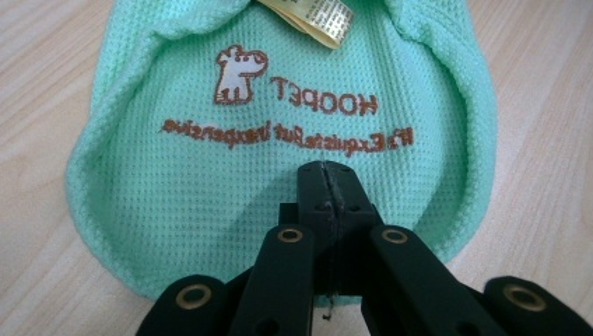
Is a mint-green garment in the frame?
yes

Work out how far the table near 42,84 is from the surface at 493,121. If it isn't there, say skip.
18.1 centimeters

